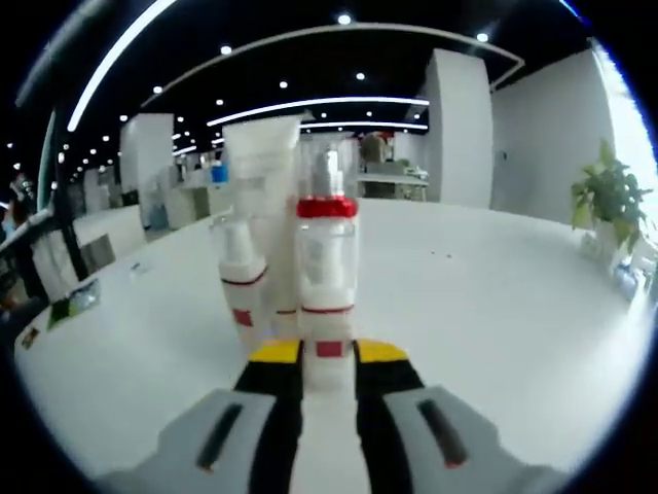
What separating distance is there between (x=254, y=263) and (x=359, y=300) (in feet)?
0.47

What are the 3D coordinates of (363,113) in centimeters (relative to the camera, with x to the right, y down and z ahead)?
(93.3, -349.5, 493.4)

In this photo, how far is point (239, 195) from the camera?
0.14 meters

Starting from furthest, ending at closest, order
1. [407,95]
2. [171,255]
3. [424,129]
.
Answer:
[424,129] → [407,95] → [171,255]

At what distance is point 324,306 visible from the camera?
10.5cm

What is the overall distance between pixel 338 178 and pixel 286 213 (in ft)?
0.14

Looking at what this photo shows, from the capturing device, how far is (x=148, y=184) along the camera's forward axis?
2.85 m

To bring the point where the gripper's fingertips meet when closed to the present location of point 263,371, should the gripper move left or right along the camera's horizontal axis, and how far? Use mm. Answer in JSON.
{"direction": "left", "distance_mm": 38}

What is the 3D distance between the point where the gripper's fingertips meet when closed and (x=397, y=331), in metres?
0.08

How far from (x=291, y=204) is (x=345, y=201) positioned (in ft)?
0.13

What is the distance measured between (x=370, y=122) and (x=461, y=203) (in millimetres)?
4060

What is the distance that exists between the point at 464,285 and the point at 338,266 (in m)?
0.23

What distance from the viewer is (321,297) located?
10.5 cm

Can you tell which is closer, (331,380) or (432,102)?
(331,380)

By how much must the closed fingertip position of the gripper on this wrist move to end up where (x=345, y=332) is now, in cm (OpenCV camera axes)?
(-0.2, -0.7, -1.8)

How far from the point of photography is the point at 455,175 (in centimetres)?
201.6

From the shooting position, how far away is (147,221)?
9.719ft

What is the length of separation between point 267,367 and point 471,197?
8.712 feet

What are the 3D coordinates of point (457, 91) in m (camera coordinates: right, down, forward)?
(1.443, -1.725, 1.624)

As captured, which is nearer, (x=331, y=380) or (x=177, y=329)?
(x=331, y=380)

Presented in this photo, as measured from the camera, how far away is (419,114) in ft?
15.31

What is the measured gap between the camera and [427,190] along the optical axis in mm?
2612

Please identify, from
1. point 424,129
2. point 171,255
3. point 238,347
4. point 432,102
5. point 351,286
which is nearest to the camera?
point 351,286

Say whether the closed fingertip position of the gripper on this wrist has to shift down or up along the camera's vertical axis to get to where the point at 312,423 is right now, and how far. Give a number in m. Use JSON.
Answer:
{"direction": "down", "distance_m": 0.060}

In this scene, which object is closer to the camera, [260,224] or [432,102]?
[260,224]

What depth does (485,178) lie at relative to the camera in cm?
191.6

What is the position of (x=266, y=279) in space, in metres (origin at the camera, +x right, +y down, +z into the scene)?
(-0.042, 0.023, 0.140)
